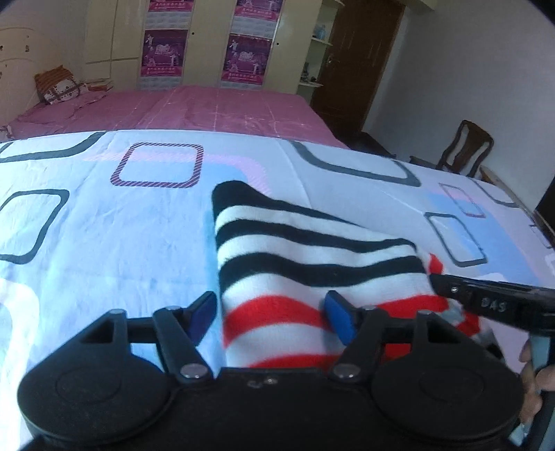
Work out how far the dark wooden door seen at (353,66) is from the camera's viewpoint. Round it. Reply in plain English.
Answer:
243 cm from the camera.
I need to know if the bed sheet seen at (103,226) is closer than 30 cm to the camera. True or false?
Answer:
true
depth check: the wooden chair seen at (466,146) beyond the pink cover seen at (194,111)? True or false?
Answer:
true
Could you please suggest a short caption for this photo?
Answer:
Gripper over fabric in a bedroom
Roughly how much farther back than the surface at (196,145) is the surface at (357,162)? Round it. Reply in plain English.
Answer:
Approximately 8 cm.
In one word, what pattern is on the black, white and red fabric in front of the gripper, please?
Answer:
Stripes
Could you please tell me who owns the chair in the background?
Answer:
I'm sorry, but the photo doesn't show who owns the chair.
